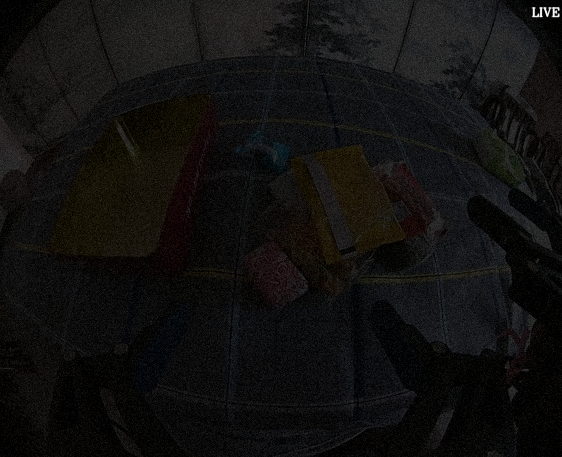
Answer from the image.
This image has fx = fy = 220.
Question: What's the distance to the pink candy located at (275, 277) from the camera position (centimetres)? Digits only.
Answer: 15.8

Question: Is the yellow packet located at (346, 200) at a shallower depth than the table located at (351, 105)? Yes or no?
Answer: Yes.

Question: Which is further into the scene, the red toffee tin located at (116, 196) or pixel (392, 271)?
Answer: red toffee tin located at (116, 196)

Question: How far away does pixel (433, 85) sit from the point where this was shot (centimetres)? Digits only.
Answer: 75.5

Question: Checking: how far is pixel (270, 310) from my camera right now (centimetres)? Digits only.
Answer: 16.9

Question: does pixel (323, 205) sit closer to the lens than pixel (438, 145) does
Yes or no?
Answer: Yes.

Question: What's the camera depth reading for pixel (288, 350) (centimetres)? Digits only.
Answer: 15.3

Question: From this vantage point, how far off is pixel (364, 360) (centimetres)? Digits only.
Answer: 14.7

